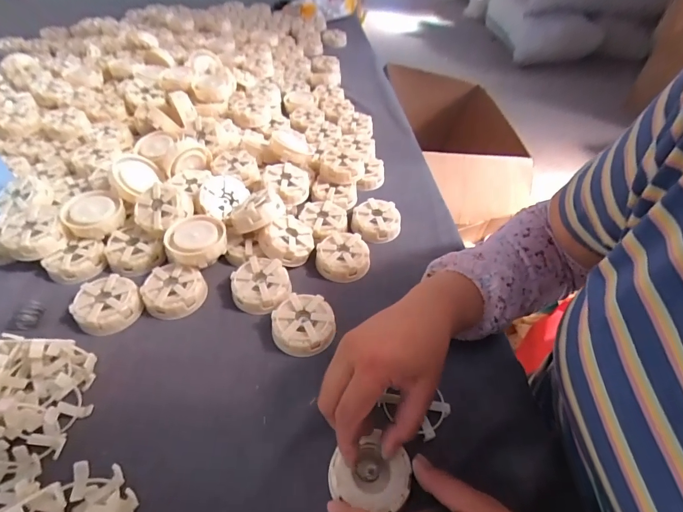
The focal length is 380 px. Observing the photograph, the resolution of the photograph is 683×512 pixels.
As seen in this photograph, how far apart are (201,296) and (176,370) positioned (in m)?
0.08

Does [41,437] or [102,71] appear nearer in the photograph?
[41,437]

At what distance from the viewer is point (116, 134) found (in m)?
0.60

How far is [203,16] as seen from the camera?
1.04 meters

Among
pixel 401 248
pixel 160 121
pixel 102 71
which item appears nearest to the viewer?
pixel 401 248

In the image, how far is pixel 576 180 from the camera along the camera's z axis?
1.203 feet

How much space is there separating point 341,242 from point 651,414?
331mm

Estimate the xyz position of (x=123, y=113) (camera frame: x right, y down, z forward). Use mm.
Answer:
(-388, -254, 676)

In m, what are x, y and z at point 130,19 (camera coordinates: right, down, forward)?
(-0.618, -0.694, 1.110)

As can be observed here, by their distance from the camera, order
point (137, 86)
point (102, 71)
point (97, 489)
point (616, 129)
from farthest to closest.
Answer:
point (616, 129) → point (102, 71) → point (137, 86) → point (97, 489)

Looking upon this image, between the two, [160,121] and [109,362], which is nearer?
[109,362]

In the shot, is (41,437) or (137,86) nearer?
(41,437)

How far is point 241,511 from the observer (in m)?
0.30

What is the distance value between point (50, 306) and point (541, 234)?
1.791 ft

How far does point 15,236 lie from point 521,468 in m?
0.58

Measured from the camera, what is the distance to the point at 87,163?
21.31 inches

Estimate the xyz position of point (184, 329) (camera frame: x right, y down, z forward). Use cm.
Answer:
(-17.2, 8.1, 41.5)

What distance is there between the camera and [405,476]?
30.4 centimetres

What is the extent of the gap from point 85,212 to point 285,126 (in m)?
0.37

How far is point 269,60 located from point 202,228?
0.57 m

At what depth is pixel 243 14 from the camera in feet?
3.96

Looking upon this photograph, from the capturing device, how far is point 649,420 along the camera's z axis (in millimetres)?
255

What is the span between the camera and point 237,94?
30.01 inches
